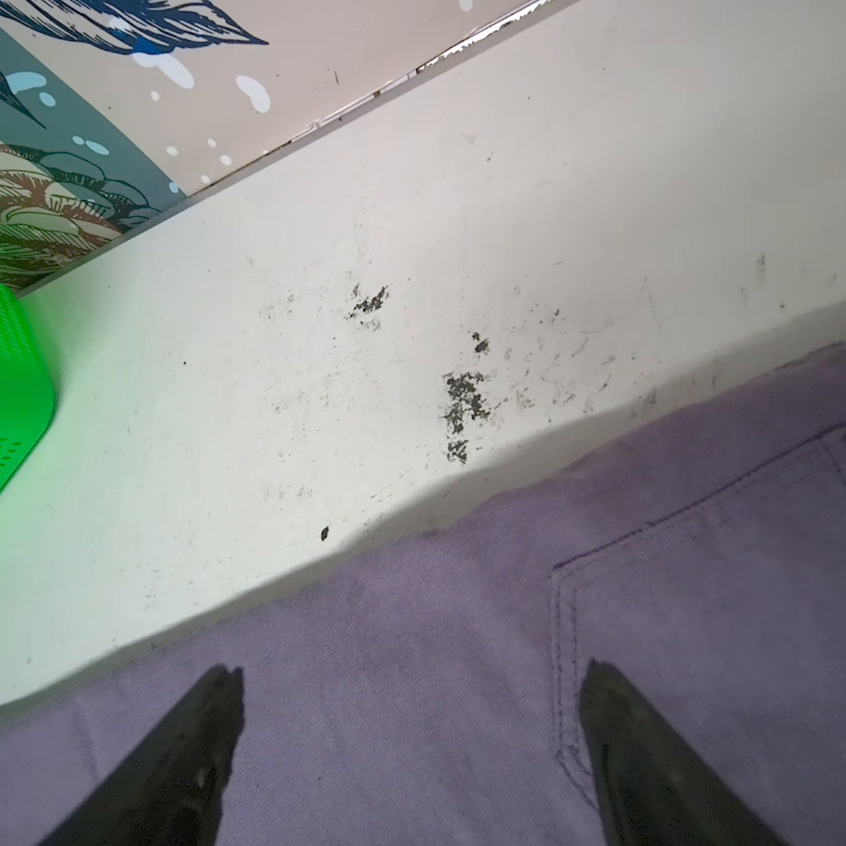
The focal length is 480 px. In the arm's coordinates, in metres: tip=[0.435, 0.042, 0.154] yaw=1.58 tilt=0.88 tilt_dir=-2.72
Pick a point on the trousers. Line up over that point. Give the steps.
Trousers: pixel (398, 622)
Spot straight below the gripper: (530, 633)
Error right in the picture ≈ -0.058 m
Error up in the picture ≈ 0.003 m
Picture right, in the arm's axes = (cos(yaw), sin(yaw)) = (cos(1.58), sin(1.58)) = (-0.009, 1.000)
Picture up, in the arm's axes = (-sin(yaw), cos(yaw)) = (-1.000, -0.009)
Move = error right * picture right + error up * picture up = -0.058 * (-0.009, 1.000) + 0.003 * (-1.000, -0.009) = (-0.002, -0.058) m
New position = tip + move = (0.435, 0.042) + (-0.002, -0.058) = (0.433, -0.016) m
Distance to move = sqrt((-0.002)^2 + (-0.058)^2) = 0.058 m
Lined up already (within 0.02 m)? 0.058 >= 0.02, so no
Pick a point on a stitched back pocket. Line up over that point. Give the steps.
Stitched back pocket: pixel (835, 585)
Spot straight below the gripper: (530, 633)
Error right in the picture ≈ 0.104 m
Error up in the picture ≈ 0.017 m
Picture right, in the arm's axes = (cos(yaw), sin(yaw)) = (cos(1.58), sin(1.58)) = (-0.009, 1.000)
Picture up, in the arm's axes = (-sin(yaw), cos(yaw)) = (-1.000, -0.009)
Move = error right * picture right + error up * picture up = 0.104 * (-0.009, 1.000) + 0.017 * (-1.000, -0.009) = (-0.018, 0.104) m
New position = tip + move = (0.435, 0.042) + (-0.018, 0.104) = (0.417, 0.146) m
Distance to move = sqrt((-0.018)^2 + 0.104^2) = 0.106 m
Lined up already (within 0.02 m)? 0.106 >= 0.02, so no
